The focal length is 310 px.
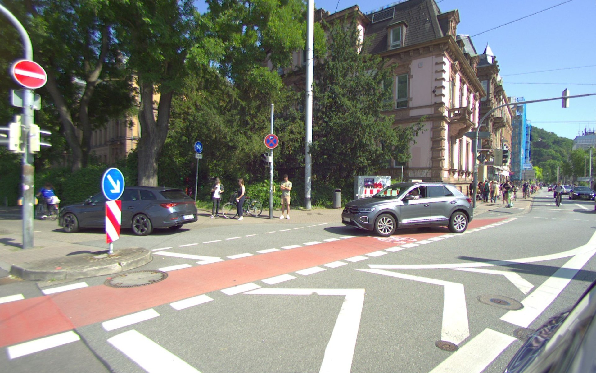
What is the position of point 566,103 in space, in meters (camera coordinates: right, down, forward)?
(13.99, -3.91, 15.84)

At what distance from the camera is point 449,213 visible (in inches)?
369

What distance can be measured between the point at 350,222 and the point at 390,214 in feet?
3.93

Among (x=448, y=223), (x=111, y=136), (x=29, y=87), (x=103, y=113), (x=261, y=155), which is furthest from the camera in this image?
(x=111, y=136)

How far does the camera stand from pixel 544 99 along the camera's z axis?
16.2 m

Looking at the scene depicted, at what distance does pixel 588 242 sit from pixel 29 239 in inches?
597

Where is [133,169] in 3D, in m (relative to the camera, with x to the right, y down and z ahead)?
(-9.72, -0.76, 18.64)

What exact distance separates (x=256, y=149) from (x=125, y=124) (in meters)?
17.2

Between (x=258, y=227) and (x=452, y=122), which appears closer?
(x=258, y=227)

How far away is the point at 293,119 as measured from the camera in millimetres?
16632

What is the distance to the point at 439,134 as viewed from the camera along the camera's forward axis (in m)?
19.6

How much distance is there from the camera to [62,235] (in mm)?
9426

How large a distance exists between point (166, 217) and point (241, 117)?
26.6ft

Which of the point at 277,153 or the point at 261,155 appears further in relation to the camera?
the point at 277,153

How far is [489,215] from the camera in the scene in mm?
14845

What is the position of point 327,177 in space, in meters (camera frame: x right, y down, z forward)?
(1.99, -0.33, 18.42)

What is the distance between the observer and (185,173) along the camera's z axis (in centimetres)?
1936

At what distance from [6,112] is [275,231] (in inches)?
717

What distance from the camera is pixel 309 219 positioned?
13.1m

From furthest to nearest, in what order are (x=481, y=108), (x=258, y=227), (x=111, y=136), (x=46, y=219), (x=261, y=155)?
1. (x=111, y=136)
2. (x=481, y=108)
3. (x=46, y=219)
4. (x=261, y=155)
5. (x=258, y=227)

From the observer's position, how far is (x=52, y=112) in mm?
23654

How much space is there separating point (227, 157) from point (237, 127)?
1738mm
